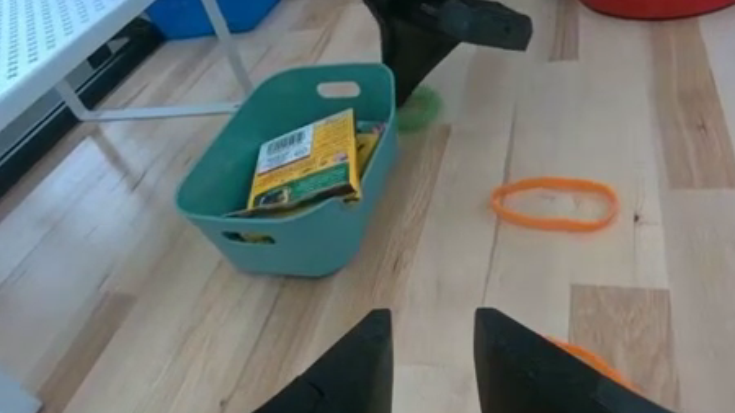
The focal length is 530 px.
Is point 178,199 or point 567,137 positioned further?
point 567,137

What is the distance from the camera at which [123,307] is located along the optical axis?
341 millimetres

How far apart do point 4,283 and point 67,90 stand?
9.35 inches

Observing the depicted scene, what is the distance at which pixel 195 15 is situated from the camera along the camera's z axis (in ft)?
2.088

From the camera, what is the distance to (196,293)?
0.334 metres

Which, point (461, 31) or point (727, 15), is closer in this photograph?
point (461, 31)

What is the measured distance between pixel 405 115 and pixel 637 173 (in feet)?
0.590

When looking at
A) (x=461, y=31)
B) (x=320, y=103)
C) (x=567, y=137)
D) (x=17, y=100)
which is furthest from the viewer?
(x=320, y=103)

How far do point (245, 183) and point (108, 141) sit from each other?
22.5cm

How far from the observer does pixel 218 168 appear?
0.344 m

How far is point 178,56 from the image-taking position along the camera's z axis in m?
0.633

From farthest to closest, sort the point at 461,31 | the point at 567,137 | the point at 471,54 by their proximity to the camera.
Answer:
the point at 471,54
the point at 567,137
the point at 461,31

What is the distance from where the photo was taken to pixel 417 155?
380 millimetres

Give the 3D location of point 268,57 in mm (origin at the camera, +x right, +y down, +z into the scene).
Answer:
(-103, -155, 568)

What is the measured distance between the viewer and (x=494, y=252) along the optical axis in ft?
0.975

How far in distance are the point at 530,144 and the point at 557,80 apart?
0.081m

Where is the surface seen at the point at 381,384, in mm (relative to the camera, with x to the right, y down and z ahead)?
(2, 26, 77)

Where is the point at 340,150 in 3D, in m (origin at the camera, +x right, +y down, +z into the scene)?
(-0.016, -0.034, 0.329)

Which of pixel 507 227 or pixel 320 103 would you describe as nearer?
pixel 507 227

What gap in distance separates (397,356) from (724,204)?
19.6 cm

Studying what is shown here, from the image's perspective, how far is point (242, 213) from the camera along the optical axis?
0.308 metres

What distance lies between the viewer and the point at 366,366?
7.6 centimetres

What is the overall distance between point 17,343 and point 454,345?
11.11 inches
